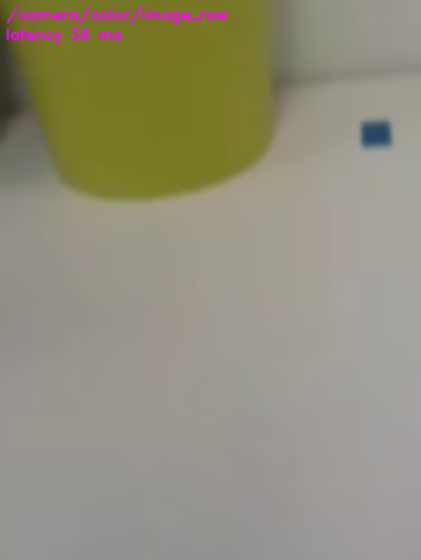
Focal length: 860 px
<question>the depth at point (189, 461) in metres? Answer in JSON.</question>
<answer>{"answer_m": 0.366}</answer>
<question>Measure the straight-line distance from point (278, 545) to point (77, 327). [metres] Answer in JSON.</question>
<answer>{"answer_m": 0.168}</answer>
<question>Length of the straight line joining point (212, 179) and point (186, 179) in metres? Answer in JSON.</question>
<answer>{"answer_m": 0.018}</answer>
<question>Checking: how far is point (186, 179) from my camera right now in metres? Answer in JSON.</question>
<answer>{"answer_m": 0.557}</answer>
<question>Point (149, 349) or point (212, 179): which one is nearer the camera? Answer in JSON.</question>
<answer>{"answer": "point (149, 349)"}</answer>
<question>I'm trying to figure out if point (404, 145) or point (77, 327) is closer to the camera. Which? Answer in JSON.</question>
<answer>{"answer": "point (77, 327)"}</answer>
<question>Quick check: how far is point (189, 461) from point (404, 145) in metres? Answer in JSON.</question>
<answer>{"answer_m": 0.301}</answer>
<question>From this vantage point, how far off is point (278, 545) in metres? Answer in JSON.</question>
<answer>{"answer_m": 0.329}</answer>
